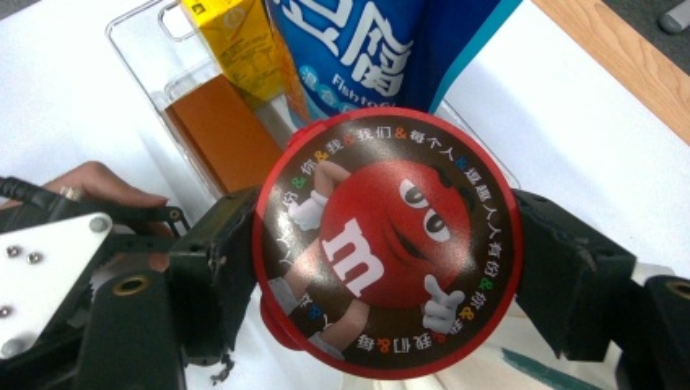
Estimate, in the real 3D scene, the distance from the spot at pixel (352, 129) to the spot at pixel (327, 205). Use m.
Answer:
About 0.019 meters.
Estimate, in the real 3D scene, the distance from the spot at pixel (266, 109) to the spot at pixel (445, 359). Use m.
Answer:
About 0.269 meters.
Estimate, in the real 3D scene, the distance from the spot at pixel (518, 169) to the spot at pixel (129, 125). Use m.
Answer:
About 0.334 meters.
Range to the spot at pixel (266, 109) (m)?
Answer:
About 0.308 meters.
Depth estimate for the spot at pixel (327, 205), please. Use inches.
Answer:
About 3.4 inches.
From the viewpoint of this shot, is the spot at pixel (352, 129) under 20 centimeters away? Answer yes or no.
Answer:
Yes.
